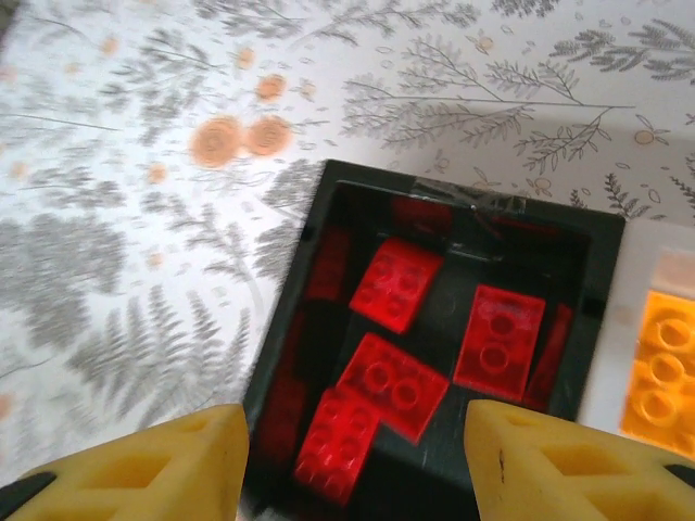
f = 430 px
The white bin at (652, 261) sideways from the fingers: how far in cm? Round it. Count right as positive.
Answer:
+10
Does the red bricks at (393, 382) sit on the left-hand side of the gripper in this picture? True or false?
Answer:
false
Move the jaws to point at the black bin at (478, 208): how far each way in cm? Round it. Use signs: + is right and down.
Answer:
[+5, -2]
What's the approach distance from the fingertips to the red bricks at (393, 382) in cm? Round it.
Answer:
10
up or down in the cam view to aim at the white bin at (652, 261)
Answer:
up
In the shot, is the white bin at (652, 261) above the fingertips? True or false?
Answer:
true
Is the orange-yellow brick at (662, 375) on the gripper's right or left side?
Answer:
right
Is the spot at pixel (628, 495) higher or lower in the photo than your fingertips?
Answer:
lower
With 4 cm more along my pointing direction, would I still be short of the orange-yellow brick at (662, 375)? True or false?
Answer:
true
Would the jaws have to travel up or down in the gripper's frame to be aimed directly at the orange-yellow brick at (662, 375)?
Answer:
down
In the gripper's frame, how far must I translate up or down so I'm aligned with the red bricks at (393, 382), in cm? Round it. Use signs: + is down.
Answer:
+7
